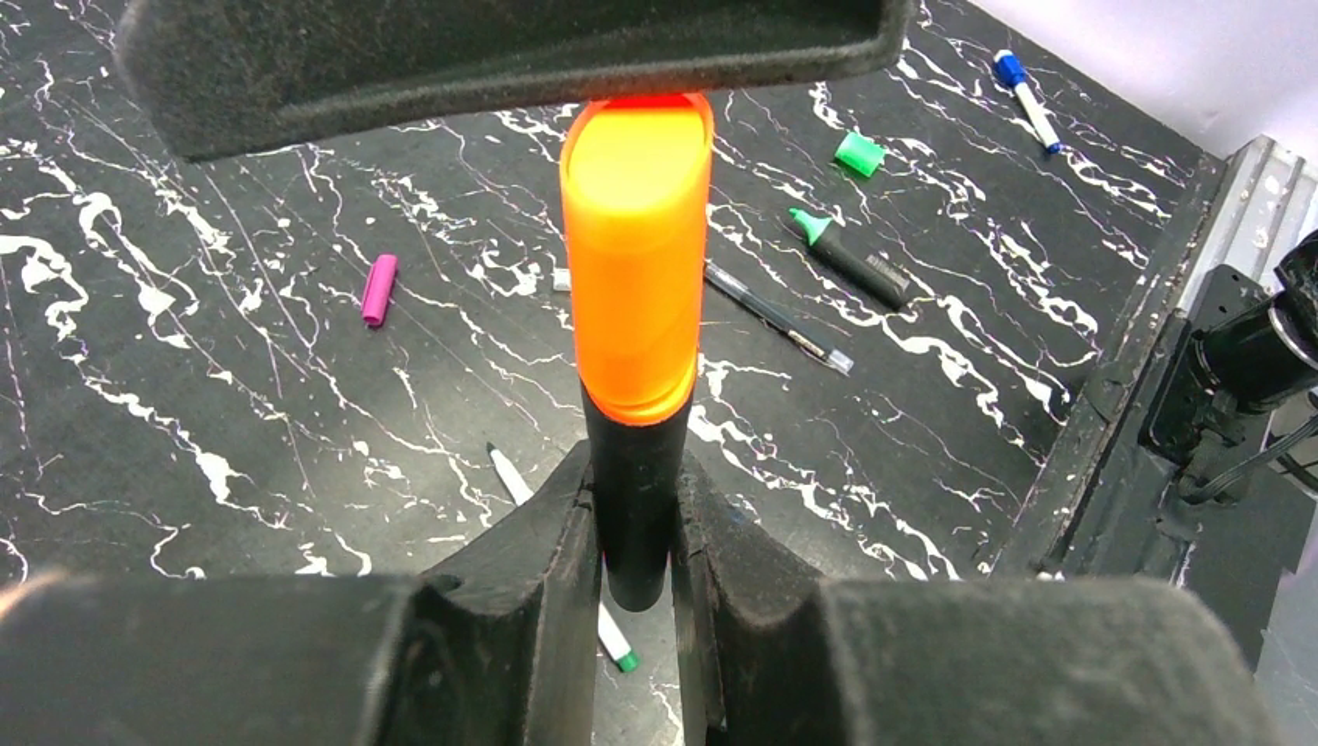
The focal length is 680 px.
Mirror the photo across its vertical centre line. From the blue-capped slim pen at (1009, 69), which way is the orange cap at (633, 170) now, left or right?
right
Does the blue-capped slim pen at (1009, 69) lie within pixel columns 0 to width / 2?
no
If the slim white green-tipped pen at (624, 659) and the blue-capped slim pen at (1009, 69) were towed in a line straight toward the camera, would the blue-capped slim pen at (1009, 69) be in front?
no
If the black marker at (835, 247) and the slim white green-tipped pen at (624, 659) exchange spots in this image, where does the black marker at (835, 247) sit relative to the slim white green-tipped pen at (624, 659), right or left?
left
To list the black marker at (835, 247) after the slim white green-tipped pen at (624, 659) when naming things across the image from one edge to the other, which edge, left or right, do you begin at?
left
